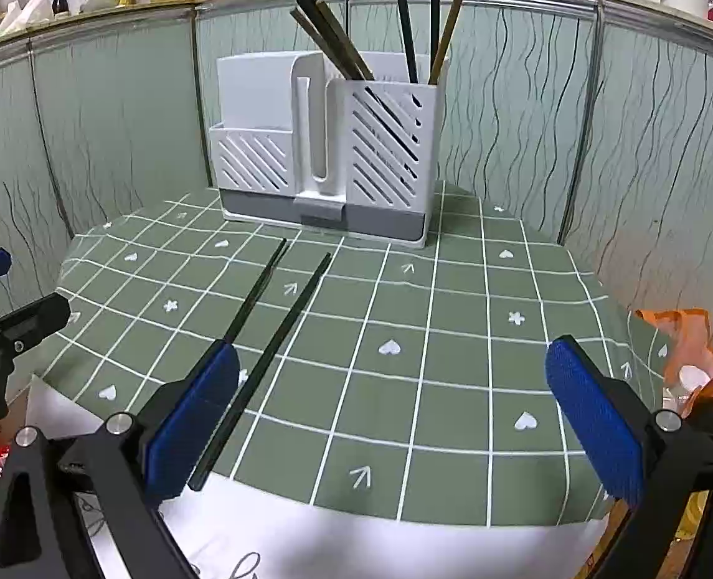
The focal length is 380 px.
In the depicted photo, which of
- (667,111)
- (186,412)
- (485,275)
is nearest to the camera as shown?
(186,412)

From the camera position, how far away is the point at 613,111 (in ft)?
1.493

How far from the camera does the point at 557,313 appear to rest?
29.6 cm

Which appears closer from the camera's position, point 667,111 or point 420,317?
point 420,317

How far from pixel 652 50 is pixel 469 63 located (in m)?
0.318

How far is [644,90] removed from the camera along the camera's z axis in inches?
16.02

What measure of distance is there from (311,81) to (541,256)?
0.290 metres

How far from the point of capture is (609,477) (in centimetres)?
6.7

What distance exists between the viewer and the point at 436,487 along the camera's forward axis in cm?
19.5

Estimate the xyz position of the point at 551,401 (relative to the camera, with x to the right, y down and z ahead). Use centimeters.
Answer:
(13.1, 8.1, 23.1)

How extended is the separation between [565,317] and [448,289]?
0.348 ft

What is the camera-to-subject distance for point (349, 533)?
0.175 m

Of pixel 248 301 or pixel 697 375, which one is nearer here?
pixel 248 301

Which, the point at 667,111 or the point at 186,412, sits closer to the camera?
the point at 186,412

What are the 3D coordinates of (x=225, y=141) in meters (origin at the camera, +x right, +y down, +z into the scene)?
(-0.141, -0.152, 0.366)

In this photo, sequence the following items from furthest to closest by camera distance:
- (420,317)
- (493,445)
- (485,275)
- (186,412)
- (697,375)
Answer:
(697,375) > (485,275) > (420,317) > (493,445) > (186,412)

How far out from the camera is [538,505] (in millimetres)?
175

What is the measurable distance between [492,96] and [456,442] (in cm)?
56.3

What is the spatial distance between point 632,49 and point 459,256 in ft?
1.474

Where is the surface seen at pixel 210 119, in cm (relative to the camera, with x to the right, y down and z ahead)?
(-39.2, -43.0, 88.0)

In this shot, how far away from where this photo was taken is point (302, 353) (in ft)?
0.904

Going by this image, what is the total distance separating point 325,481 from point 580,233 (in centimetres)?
61.7

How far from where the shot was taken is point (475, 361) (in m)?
0.266
